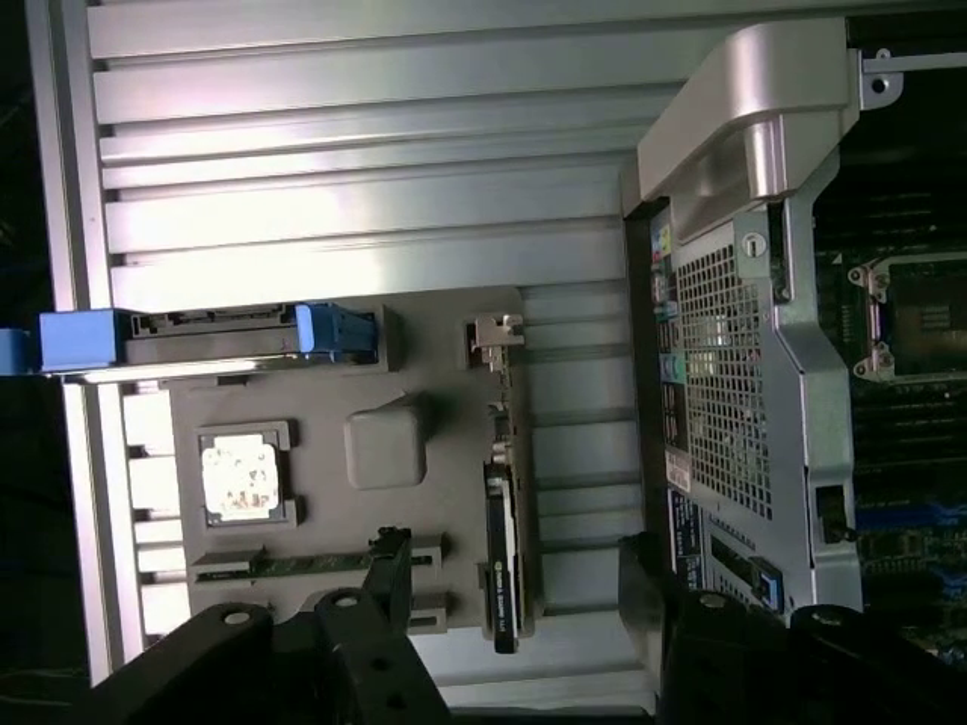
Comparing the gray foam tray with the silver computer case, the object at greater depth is the gray foam tray.
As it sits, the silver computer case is seventeen centimetres tall.
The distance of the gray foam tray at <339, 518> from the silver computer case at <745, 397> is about twenty-four centimetres.
